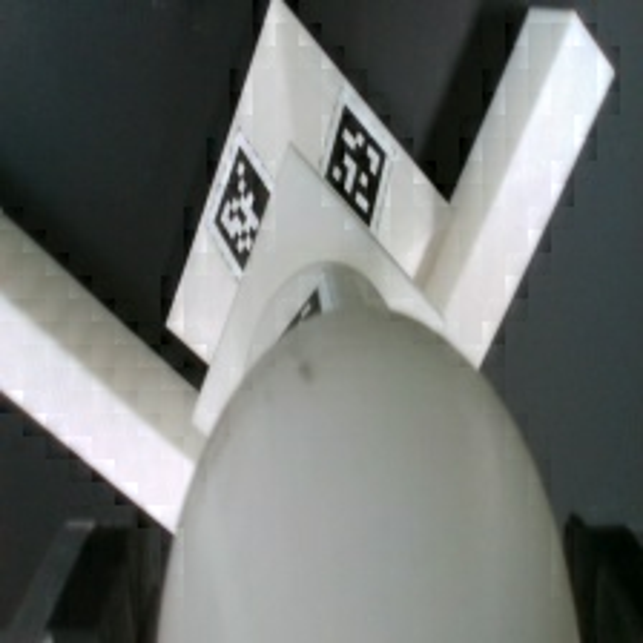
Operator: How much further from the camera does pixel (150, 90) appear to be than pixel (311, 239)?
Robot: 4.8cm
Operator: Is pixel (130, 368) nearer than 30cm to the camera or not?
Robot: yes
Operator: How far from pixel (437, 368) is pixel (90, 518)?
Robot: 20.2cm
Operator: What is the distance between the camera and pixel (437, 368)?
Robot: 6.2cm
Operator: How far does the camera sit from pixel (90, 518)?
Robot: 21.2cm
